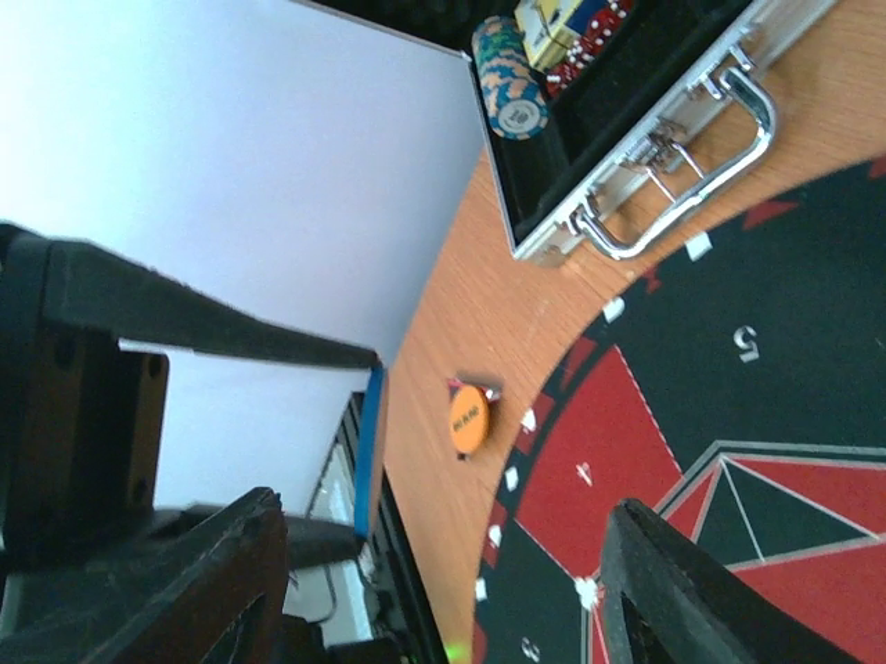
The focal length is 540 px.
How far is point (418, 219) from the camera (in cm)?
55.0
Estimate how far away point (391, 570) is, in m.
0.478
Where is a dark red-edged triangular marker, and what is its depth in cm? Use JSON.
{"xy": [762, 213], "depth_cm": 23.1}
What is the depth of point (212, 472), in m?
0.665
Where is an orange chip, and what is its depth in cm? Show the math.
Pixel: (468, 407)
Endpoints: (469, 385), (469, 454)
Size in pixels = 454 - 385 = 69 px
Actual size ≈ 5.0 cm
Distance = focal length * actual size / size in pixels = 540 * 5.0 / 69 = 39.1 cm
